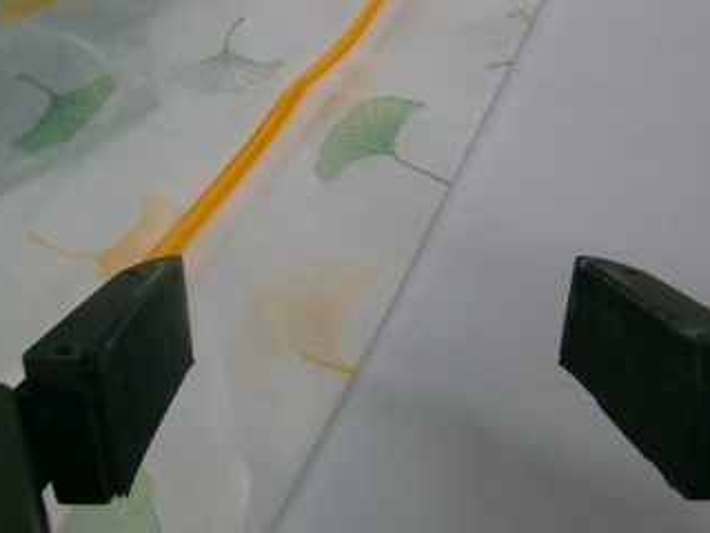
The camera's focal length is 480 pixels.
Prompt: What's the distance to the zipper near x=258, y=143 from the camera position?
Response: Its depth is about 212 millimetres.

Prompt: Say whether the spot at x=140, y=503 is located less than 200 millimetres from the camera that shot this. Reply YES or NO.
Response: YES

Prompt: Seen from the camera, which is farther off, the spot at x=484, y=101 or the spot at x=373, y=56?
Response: The spot at x=373, y=56 is more distant.

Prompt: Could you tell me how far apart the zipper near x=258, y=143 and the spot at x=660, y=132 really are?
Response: About 161 millimetres.

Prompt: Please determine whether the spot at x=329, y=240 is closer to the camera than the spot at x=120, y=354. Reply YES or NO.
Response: NO

